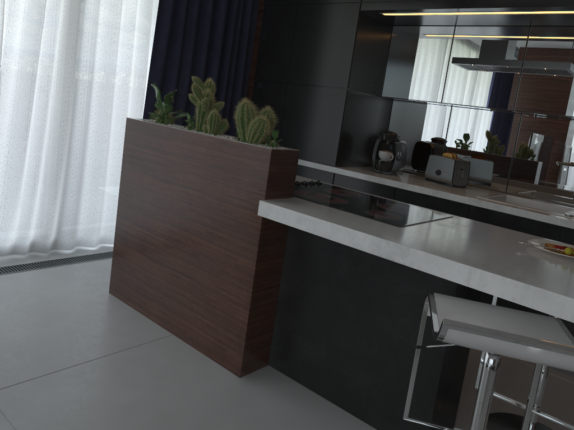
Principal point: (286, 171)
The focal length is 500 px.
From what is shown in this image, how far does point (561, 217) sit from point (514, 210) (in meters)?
0.23

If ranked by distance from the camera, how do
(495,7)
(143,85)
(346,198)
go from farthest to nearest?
1. (143,85)
2. (495,7)
3. (346,198)

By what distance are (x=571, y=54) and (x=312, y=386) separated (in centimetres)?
250

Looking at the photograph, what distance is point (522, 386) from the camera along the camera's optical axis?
7.63ft

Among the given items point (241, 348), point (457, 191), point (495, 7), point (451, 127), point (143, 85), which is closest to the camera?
point (241, 348)

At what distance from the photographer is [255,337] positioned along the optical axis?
2.08 meters

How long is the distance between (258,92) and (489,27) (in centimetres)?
179

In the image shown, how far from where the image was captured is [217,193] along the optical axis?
2139 mm

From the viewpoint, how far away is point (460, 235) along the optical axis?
1816 mm

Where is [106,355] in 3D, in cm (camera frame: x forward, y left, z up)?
(208, 76, -78)

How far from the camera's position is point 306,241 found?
2.05 meters

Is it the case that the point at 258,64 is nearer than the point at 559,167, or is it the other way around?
the point at 559,167

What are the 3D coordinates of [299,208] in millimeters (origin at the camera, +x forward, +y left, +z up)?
(1886, -46, -144)

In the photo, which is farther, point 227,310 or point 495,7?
point 495,7

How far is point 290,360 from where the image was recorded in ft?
6.92

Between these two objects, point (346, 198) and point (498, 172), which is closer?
point (346, 198)

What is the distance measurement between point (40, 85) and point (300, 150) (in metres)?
1.82

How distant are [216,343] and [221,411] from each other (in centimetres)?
36

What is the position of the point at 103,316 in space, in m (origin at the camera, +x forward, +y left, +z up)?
(2.43, 0.90, -0.71)

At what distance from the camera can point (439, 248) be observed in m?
1.57

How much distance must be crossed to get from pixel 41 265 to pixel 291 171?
5.99 ft

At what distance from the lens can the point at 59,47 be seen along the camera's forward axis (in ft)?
9.88

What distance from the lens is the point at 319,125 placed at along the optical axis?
12.0 feet
